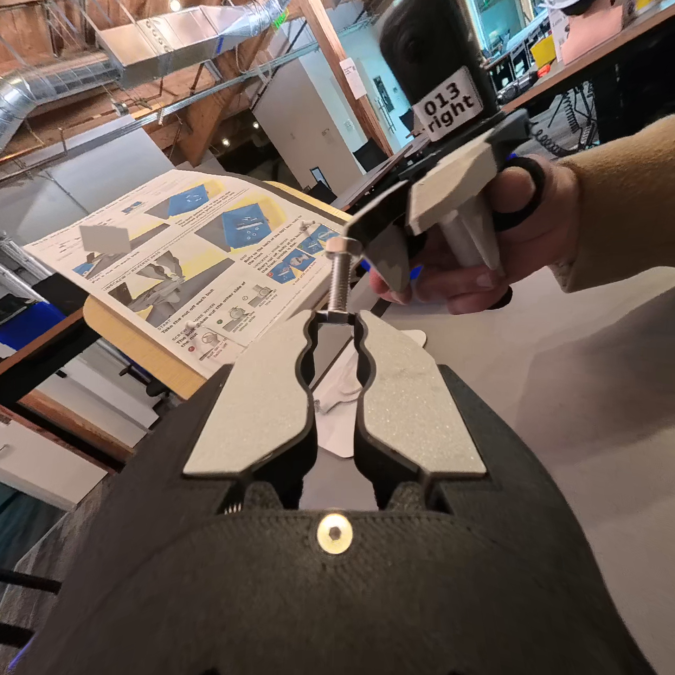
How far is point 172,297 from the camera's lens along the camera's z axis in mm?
338

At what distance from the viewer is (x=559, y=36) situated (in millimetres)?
1267

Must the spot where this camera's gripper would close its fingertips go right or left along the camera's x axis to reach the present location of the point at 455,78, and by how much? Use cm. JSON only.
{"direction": "right", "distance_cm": 7.6}

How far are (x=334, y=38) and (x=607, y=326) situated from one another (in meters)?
5.009

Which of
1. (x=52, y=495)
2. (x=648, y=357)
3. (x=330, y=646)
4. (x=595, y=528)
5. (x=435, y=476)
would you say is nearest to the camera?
(x=330, y=646)

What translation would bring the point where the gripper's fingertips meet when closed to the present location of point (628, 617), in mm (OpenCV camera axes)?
(159, 163, 12)

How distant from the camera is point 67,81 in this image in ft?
7.437

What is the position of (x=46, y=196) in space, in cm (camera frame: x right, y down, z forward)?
(-340.7, -164.9, 331.6)

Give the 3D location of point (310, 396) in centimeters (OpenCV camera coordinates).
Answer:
(-0.8, 1.8, 8.6)

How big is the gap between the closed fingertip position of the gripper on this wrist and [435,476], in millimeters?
93

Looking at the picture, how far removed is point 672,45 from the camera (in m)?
1.237

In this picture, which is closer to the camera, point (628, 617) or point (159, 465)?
point (159, 465)

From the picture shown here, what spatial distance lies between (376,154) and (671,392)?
425.3cm

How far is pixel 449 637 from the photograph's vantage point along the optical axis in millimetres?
39

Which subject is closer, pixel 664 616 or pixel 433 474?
pixel 433 474

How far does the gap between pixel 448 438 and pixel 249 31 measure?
484.7cm

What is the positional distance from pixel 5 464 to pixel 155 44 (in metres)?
4.171

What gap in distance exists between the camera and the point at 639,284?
11.81 inches

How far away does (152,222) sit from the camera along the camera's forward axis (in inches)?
16.34

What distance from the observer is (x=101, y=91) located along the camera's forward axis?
9.620ft

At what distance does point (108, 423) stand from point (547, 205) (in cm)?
414.1

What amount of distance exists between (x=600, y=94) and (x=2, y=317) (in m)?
2.564

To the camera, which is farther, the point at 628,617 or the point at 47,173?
the point at 47,173

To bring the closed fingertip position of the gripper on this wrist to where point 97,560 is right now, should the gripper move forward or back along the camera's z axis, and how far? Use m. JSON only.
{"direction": "back", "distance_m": 0.094}

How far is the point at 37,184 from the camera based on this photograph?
3.267 meters

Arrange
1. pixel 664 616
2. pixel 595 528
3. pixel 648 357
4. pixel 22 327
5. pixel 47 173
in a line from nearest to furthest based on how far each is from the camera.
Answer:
pixel 664 616 → pixel 595 528 → pixel 648 357 → pixel 22 327 → pixel 47 173

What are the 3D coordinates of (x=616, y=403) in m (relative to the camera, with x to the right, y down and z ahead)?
(0.226, 0.054, 0.230)
